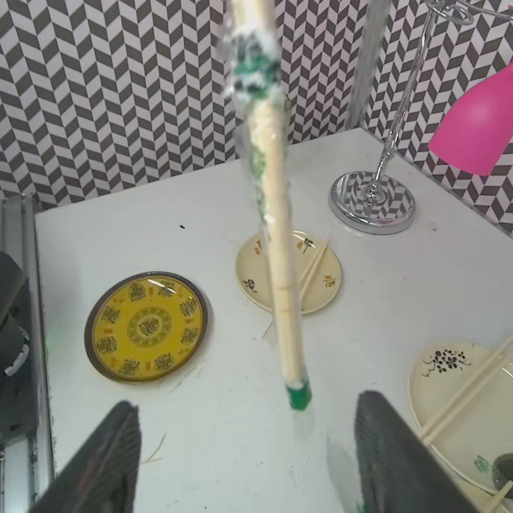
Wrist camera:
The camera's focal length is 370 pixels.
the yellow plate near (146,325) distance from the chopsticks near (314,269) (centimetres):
25.3
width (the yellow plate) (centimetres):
16.4
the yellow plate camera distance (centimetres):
48.9
